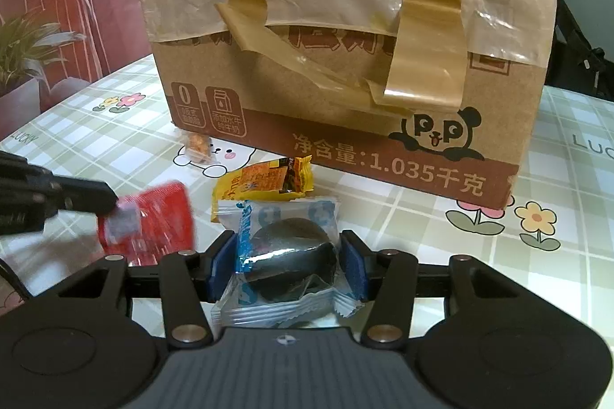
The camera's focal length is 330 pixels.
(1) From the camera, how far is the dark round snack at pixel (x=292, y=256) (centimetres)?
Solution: 12 cm or so.
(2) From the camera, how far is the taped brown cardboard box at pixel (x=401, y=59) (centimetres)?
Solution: 11 cm or so.
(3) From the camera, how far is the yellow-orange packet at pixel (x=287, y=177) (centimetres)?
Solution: 20 cm or so.
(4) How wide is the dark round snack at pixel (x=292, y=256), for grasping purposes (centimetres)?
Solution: 4 cm
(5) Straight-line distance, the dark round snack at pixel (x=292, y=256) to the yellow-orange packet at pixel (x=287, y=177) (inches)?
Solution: Somewhere around 3 in.
